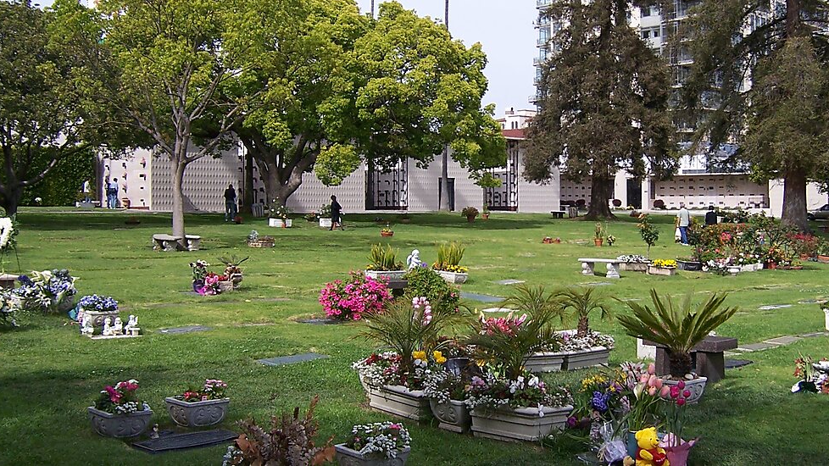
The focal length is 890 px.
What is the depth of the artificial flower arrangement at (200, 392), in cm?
688.7
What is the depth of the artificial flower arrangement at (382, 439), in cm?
554.7
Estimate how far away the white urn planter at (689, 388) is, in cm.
771.9
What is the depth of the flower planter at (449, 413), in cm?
675.8
